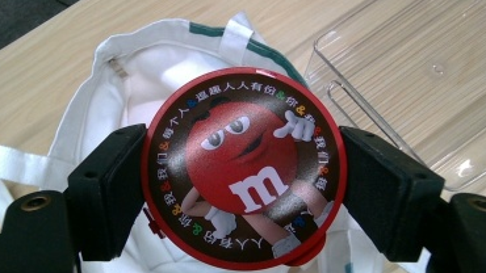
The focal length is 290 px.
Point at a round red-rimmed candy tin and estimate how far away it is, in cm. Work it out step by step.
Pixel: (243, 160)
Endpoints: (142, 169), (344, 169)
Span in the image = 344 − 142 = 202 px
Actual span ≈ 6.2 cm
Depth = focal length × actual span ÷ span in the image = 290 × 6.2 ÷ 202 = 8.9 cm
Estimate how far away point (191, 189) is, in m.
0.086
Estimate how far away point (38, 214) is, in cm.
6.3
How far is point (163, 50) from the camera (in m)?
0.279
